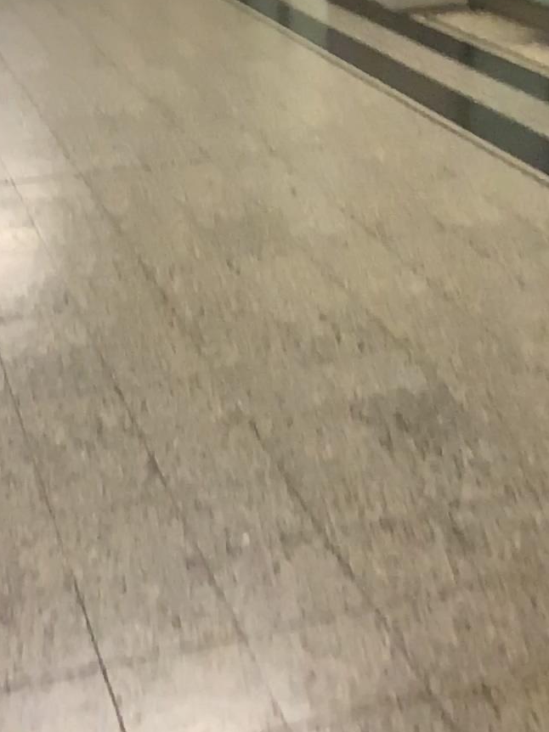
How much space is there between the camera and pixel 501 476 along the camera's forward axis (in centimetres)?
237

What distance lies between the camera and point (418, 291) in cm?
313

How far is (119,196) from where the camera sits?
3738 millimetres

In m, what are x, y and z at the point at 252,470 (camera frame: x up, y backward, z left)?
(-0.18, -2.39, 0.04)

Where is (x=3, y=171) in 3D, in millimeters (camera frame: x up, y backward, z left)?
(574, -3938, 799)

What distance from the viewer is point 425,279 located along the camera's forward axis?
320 centimetres

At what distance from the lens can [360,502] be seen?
7.54 feet

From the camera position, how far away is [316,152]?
4.14 m

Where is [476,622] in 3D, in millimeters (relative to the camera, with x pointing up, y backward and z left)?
(-368, -2001, -289)

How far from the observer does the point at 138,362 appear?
2.78 metres

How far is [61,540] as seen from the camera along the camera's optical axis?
2.19 meters

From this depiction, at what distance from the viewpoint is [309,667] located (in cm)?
191
